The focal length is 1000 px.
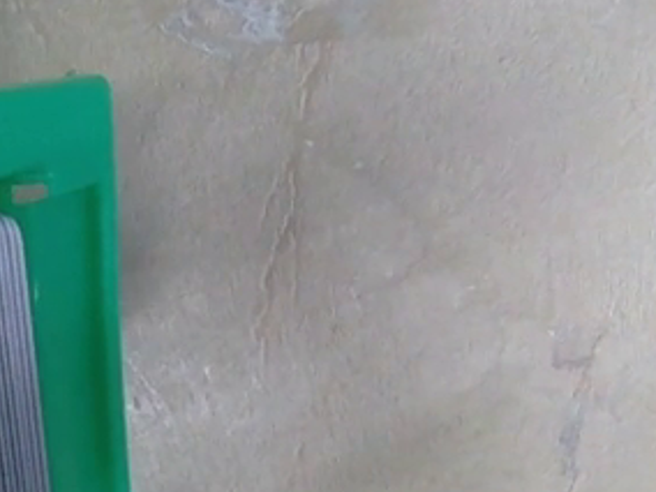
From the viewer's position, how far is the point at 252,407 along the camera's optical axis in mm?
206

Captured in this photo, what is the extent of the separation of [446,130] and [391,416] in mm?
63

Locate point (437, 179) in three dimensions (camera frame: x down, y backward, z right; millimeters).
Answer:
(-14, -217, 22)

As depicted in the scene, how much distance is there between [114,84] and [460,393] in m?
0.107

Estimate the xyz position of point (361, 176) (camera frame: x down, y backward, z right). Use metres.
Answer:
(-0.014, -0.208, 0.006)

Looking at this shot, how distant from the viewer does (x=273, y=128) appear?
0.644ft

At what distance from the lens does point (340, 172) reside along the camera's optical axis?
0.674ft

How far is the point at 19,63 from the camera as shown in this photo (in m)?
0.170

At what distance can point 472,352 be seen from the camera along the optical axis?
231 mm

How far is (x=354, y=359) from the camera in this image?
0.216 meters

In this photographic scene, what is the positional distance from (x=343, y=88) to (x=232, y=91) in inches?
0.94

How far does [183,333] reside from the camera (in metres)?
0.195

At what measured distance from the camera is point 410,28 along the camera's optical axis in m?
0.207

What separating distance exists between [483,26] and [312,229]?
0.178 ft

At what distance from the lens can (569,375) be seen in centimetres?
24.6

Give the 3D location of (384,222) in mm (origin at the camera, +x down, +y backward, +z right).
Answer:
(-4, -213, 11)

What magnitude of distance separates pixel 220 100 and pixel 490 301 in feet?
0.262

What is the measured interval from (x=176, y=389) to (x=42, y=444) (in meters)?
0.070
